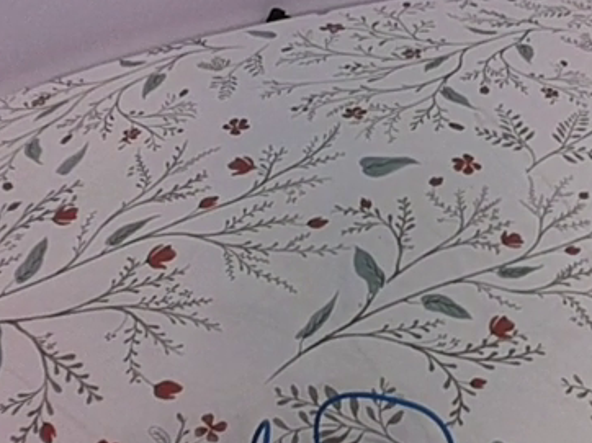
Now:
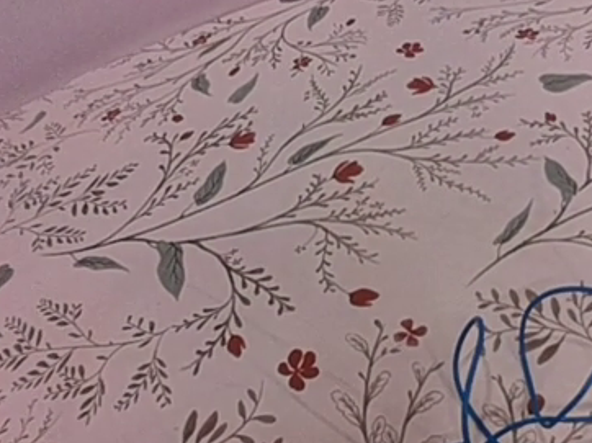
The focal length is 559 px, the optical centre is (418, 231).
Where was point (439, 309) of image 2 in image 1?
[238, 405]
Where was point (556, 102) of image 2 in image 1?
[374, 187]
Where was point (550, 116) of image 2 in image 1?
[365, 203]
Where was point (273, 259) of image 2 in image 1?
[85, 345]
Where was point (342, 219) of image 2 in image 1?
[151, 307]
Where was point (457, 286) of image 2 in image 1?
[257, 381]
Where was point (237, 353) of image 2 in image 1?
[49, 441]
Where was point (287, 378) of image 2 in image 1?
out of view
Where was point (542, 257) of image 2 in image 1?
[343, 352]
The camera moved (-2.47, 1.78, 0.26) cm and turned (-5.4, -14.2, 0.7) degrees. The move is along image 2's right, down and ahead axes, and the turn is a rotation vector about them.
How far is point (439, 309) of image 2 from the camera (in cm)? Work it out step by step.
Same point in image 1: (238, 405)
Lens distortion: too large to triangulate
Estimated depth ~ 21.8 cm
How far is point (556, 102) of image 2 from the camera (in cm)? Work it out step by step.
Same point in image 1: (374, 187)
Lens distortion: too large to triangulate
Estimated depth ~ 28.6 cm
